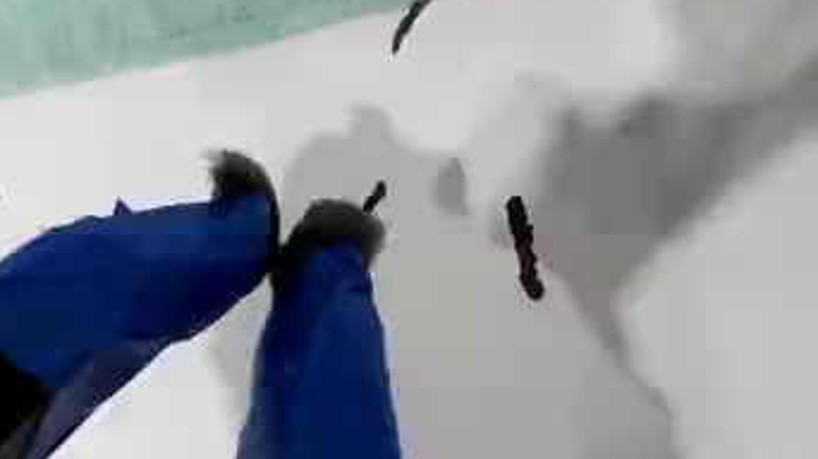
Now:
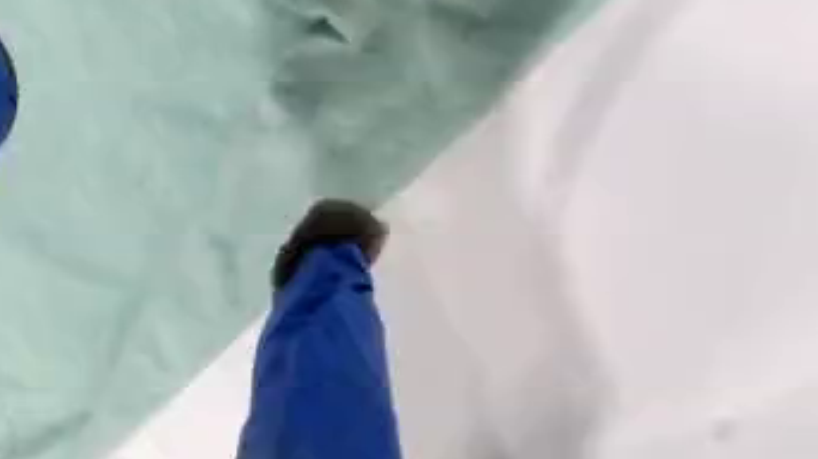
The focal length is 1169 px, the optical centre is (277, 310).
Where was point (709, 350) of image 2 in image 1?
out of view
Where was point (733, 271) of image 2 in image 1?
out of view
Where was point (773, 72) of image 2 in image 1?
out of view
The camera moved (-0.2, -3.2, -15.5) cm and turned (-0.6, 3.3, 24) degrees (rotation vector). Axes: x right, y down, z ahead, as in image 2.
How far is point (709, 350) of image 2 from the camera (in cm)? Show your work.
Match in image 1: out of view, so can't triangulate
Depth by eye ~ 28.0 cm
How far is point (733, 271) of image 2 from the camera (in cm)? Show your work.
Match in image 1: out of view, so can't triangulate
Depth by eye ~ 27.2 cm
